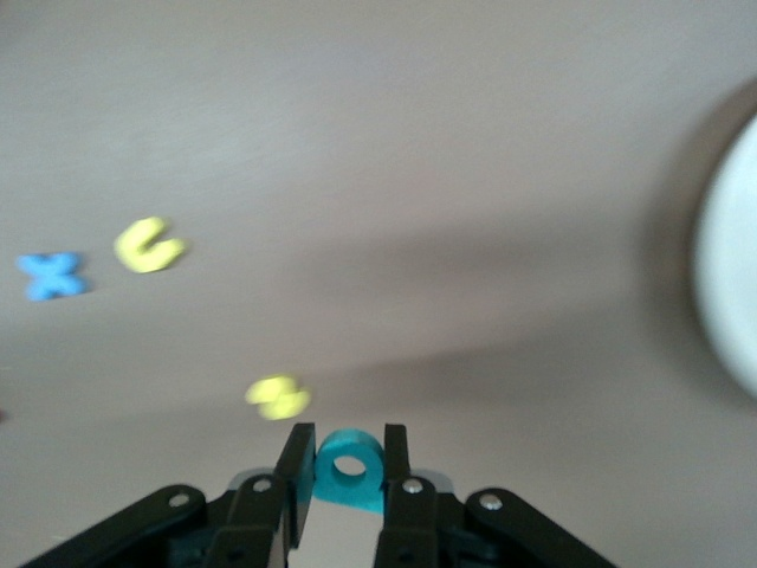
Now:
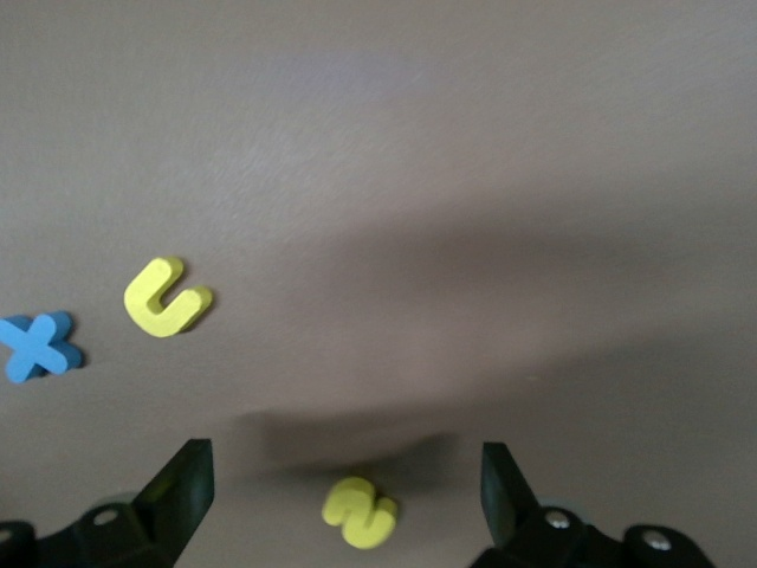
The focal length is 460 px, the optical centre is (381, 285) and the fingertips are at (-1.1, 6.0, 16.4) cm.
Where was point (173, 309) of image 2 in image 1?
[151, 255]
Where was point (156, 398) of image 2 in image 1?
[135, 316]
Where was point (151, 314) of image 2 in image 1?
[134, 257]
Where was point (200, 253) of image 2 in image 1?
[174, 218]
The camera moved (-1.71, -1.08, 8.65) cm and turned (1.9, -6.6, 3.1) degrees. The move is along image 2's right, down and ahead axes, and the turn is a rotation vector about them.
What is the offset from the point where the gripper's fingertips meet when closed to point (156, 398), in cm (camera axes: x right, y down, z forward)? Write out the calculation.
Same point in image 1: (135, 316)
Lens distortion: small
With the camera's turn undone = (135, 316) rotated by (-1.9, 6.6, -3.1) degrees = (201, 341)
Shift in y = 341 - 398 = -57 px
Pixels from centre = 341 - 285 = 56 px
Depth = (focal length × move down - pixels from centre × move ahead) / shift = (460 × (-1.08) - 56 × 8.65) / (-57) = (-496.8 - 484.4) / (-57) = -981.2 / (-57) = 17.2 cm
Right of the camera = (x - centre x) × depth / focal length = (156 - 381) × 17.2 / 460 = -8.4 cm
Down from the camera = (y - centre y) × depth / focal length = (398 - 285) × 17.2 / 460 = 4.2 cm
From the fingertips = (right, down, depth) - fingertips = (-8.4, 4.2, 17.2) - (-1.1, 6.0, 16.4) = (-7.3, -1.8, 0.8) cm
If I closed now, would that point be between the fingertips? no
